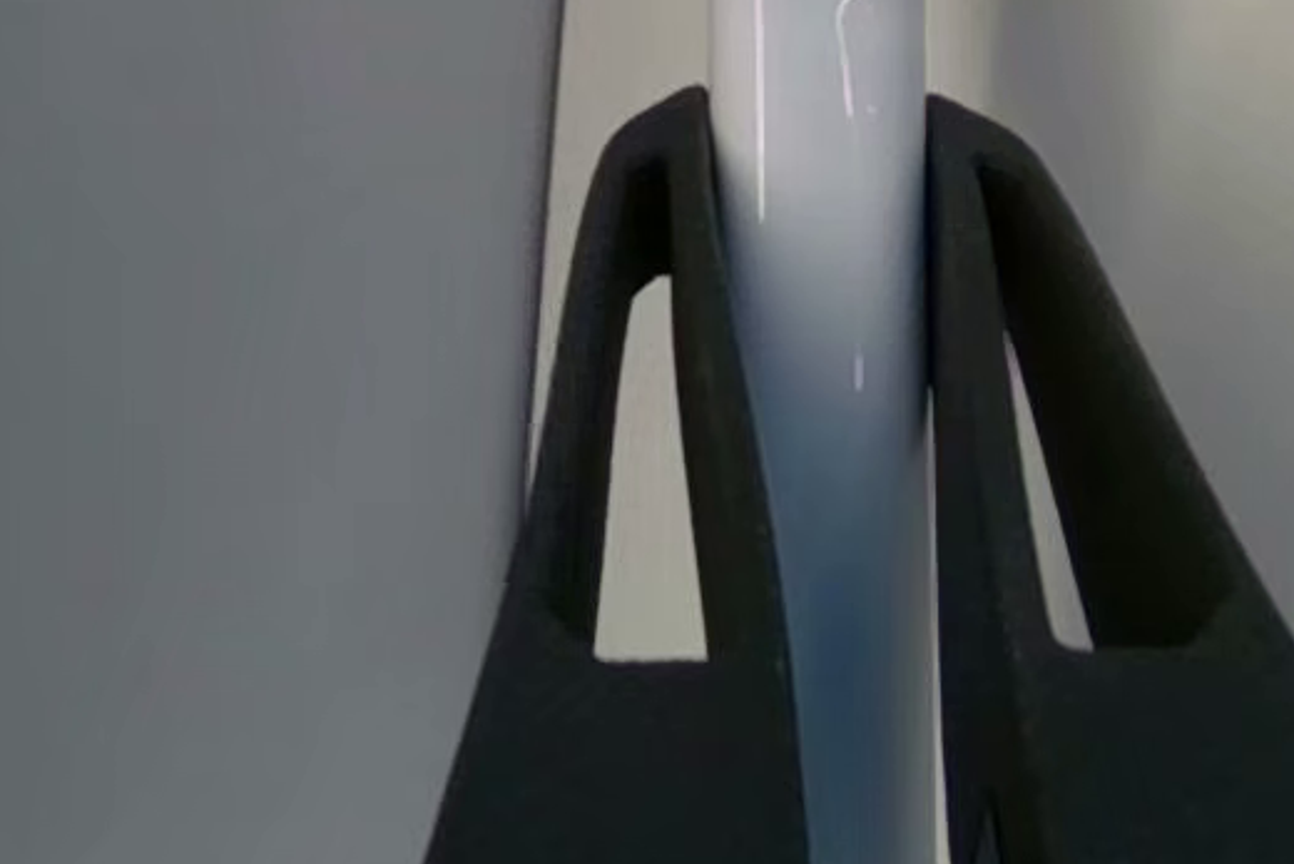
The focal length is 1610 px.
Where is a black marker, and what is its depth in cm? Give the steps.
Pixel: (814, 133)
Opposite edges: (723, 203), (922, 197)
Apparent size = sqrt((922 - 723)^2 + (203 - 197)^2) = 199 px
Actual size ≈ 1.4 cm
Depth = focal length * actual size / apparent size = 1610 * 1.4 / 199 = 11.3 cm
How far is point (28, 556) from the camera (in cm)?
19.2
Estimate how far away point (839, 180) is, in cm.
11.0
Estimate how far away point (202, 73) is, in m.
0.191
